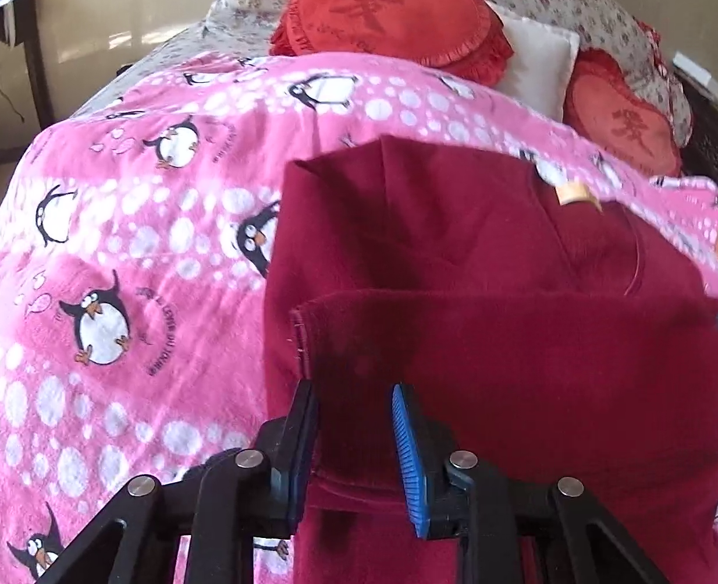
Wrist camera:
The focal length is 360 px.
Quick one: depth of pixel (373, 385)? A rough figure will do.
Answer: 14 cm.
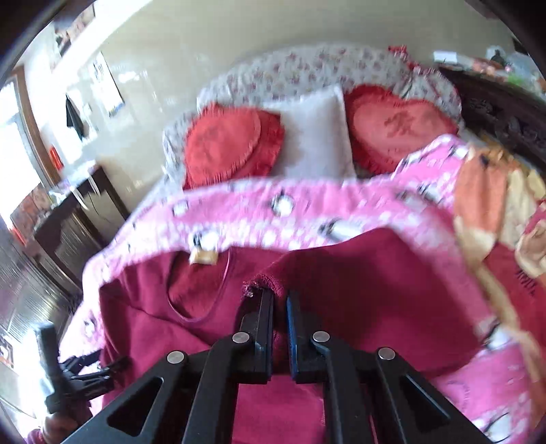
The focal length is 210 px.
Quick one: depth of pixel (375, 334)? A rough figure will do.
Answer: 11 cm.
